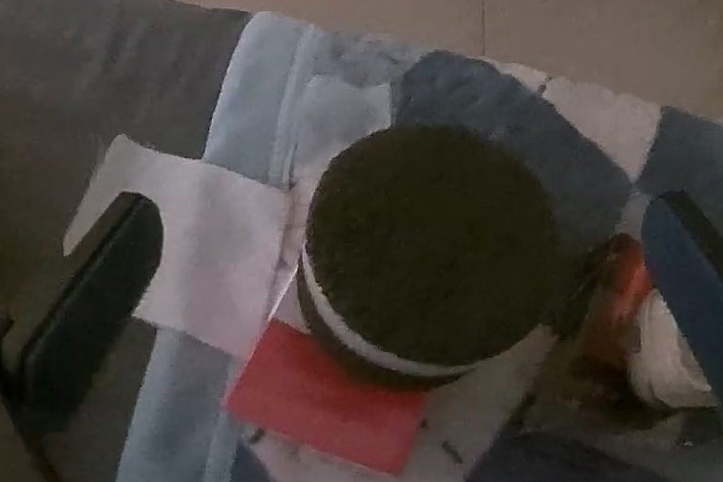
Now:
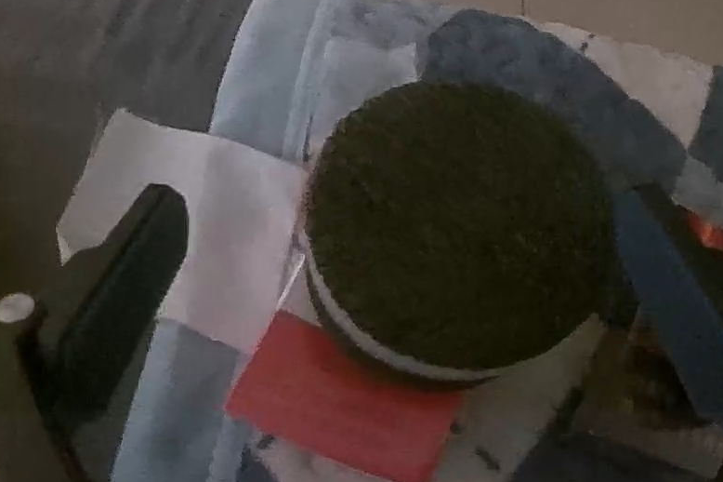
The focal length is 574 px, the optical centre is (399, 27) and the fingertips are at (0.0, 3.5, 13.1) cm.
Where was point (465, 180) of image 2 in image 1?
[435, 207]
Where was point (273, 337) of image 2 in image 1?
[266, 342]
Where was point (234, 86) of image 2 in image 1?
[224, 118]
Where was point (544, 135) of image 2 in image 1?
[501, 168]
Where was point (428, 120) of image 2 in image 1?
[405, 158]
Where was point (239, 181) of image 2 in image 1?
[228, 204]
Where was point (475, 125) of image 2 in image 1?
[444, 161]
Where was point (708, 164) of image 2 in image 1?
[652, 195]
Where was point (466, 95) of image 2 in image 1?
[436, 136]
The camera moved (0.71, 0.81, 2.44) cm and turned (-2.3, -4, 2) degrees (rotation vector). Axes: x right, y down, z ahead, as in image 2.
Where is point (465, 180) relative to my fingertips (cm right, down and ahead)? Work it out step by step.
Same point in image 1: (435, 207)
Lens distortion: small
Without the rotation = (435, 207) rotated by (2.3, 4, -2) degrees = (481, 181)
Disparity in x = 481 - 465 = 16 px
Pixels from centre = 481 - 399 = 82 px
Depth = (focal length * move right - pixels from centre * move ahead) / disparity = (574 * 0.71 - 82 * 2.44) / 16 = (407.54 - 200.08) / 16 = 207.46 / 16 = 13.0 cm
Right of the camera = (x - centre x) * depth / focal length = (465 - 399) * 13.0 / 574 = 1.5 cm
Down from the camera = (y - centre y) * depth / focal length = (180 - 27) * 13.0 / 574 = 3.5 cm
From the fingertips = (right, down, depth) - fingertips = (1.5, 3.5, 13.0) - (0.0, 3.5, 13.1) = (1.5, 0.0, -0.1) cm
Between the fingers? yes
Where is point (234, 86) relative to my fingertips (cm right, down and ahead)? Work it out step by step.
Same point in image 1: (224, 118)
Lens distortion: too large to triangulate
Depth by eye ~ 22.2 cm
Right of the camera ~ -6.6 cm
Down from the camera ~ 2.4 cm
From the fingertips = (right, down, depth) - fingertips = (-6.6, 2.4, 22.2) - (0.0, 3.5, 13.1) = (-6.6, -1.1, 9.1) cm
Between the fingers? no
